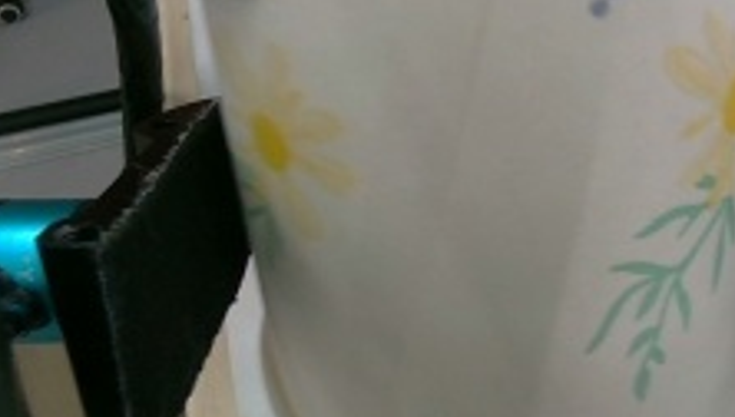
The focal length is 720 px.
Operator: Which is the far one, the surface at 193,61 or the surface at 412,223? Use a full sentence.
Robot: Of the surface at 193,61 and the surface at 412,223, the one with the larger depth is the surface at 193,61.
Operator: What depth would a depth sensor at the camera report for the surface at 402,263? No need to be exact. Use a full sentence.
Robot: Measured from the camera, the surface at 402,263 is 78 mm away.
Operator: Where along the depth axis is the surface at 607,312, counting from the camera? No need to be exact. Use a full sentence.
Robot: The range from the camera to the surface at 607,312 is 75 mm.
Operator: In this picture, how far from the camera is the surface at 643,388? No need to be exact. Use a full sentence.
Robot: The distance from the camera to the surface at 643,388 comes out to 80 mm.
Operator: What is the direct line distance between the surface at 193,61 and the surface at 64,246? No need to be exact. Use a full sentence.
Robot: From the surface at 193,61 to the surface at 64,246 it is 295 mm.
Operator: Is the surface at 64,246 in excess of 100 mm from the lens? True or false?
Robot: false
